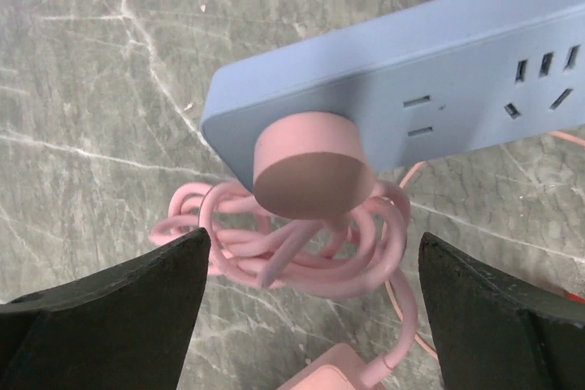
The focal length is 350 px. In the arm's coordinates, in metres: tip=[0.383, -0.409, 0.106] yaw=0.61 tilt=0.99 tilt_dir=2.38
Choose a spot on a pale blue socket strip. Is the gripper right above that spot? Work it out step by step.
Pale blue socket strip: pixel (472, 73)
Spot straight below the gripper: (313, 238)
Offset right in the image: about 0.059 m
Offset up in the image: about 0.046 m
Image right, in the arm's axes = (cos(yaw), sin(yaw)) = (cos(0.61), sin(0.61)) = (0.820, 0.573)
Image up, in the arm's axes = (-sin(yaw), cos(yaw)) = (-0.573, 0.820)
Move = offset right * image right + offset up * image up = 0.059 * (0.820, 0.573) + 0.046 * (-0.573, 0.820) = (0.022, 0.072) m
Goal = tip + move = (0.383, -0.409) + (0.022, 0.072) = (0.405, -0.337) m
Length of the move = sqrt(0.022^2 + 0.072^2) = 0.075 m
Lined up (within 0.02 m)? 0.075 >= 0.02, so no
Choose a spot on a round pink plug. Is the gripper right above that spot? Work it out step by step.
Round pink plug: pixel (309, 166)
Spot straight below the gripper: (313, 238)
Offset right in the image: about 0.016 m
Offset up in the image: about 0.022 m
Image right, in the arm's axes = (cos(yaw), sin(yaw)) = (cos(0.61), sin(0.61)) = (0.820, 0.573)
Image up, in the arm's axes = (-sin(yaw), cos(yaw)) = (-0.573, 0.820)
Move = offset right * image right + offset up * image up = 0.016 * (0.820, 0.573) + 0.022 * (-0.573, 0.820) = (0.001, 0.027) m
Goal = tip + move = (0.383, -0.409) + (0.001, 0.027) = (0.384, -0.382) m
Length of the move = sqrt(0.001^2 + 0.027^2) = 0.027 m
Lined up (within 0.02 m)? 0.027 >= 0.02, so no
